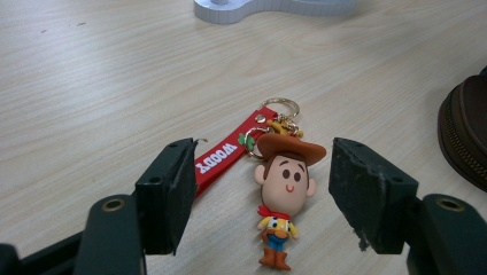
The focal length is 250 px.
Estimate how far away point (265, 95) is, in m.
0.206
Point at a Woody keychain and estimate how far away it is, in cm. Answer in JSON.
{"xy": [271, 124], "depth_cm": 17.1}
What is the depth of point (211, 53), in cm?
23.5
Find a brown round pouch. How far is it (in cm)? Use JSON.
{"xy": [462, 116], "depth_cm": 18.1}
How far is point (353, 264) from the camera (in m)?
0.130
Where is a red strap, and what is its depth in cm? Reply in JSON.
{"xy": [218, 158], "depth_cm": 15.4}
